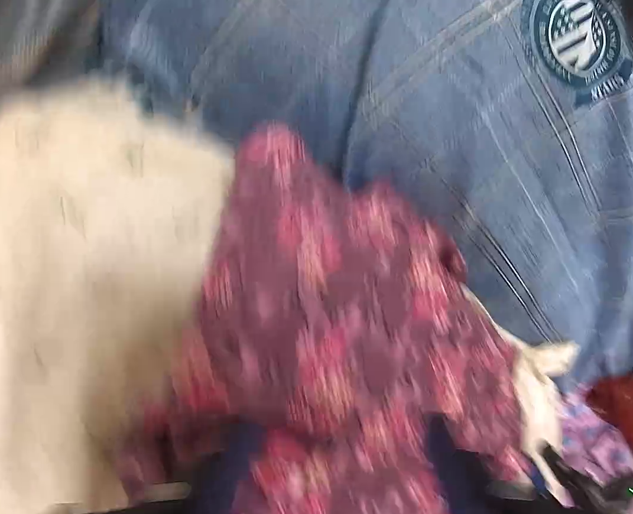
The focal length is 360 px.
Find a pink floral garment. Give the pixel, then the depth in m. (327,336), 0.198m
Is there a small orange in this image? No.
